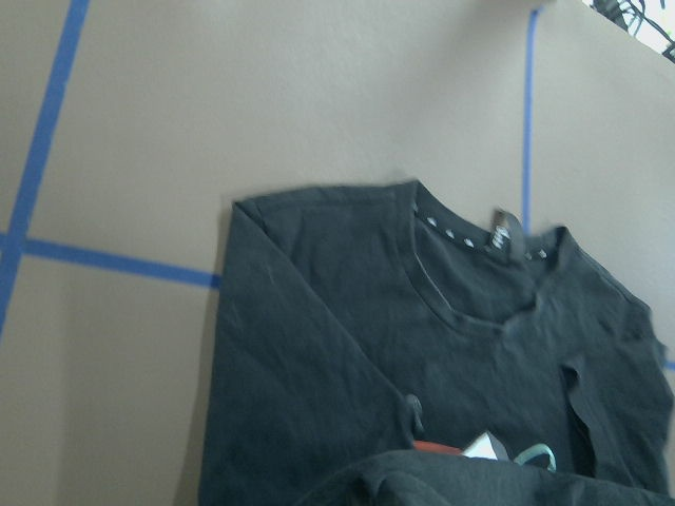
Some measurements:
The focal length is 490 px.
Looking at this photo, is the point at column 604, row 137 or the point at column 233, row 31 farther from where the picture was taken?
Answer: The point at column 604, row 137 sits farther back.
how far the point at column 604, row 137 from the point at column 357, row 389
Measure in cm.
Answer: About 41.9 cm, straight-line.
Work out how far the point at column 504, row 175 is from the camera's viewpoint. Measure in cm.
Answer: Looks like 46.9 cm.
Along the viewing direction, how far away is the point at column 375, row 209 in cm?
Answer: Approximately 38.9 cm.
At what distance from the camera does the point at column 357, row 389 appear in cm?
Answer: I'd say 35.7 cm.
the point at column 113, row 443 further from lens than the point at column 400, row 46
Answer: no
